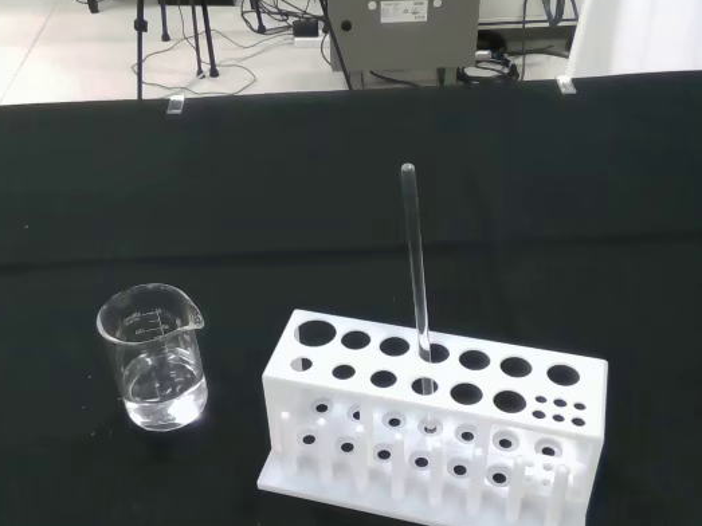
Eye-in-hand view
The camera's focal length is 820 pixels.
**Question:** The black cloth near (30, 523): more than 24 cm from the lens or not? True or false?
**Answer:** true

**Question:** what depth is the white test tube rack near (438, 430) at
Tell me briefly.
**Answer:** I'd estimate 55.6 cm.

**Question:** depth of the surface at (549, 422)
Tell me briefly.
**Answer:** Around 52.3 cm.

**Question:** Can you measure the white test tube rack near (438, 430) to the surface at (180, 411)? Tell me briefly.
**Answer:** Around 20.4 cm.

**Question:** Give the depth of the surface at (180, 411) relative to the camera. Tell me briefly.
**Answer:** I'd estimate 62.9 cm.

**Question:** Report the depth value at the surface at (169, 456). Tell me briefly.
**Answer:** Depth: 61.9 cm.

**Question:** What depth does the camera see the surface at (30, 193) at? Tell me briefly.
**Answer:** Approximately 90.1 cm.

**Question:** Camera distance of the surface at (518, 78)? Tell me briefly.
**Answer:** I'd say 268.5 cm.

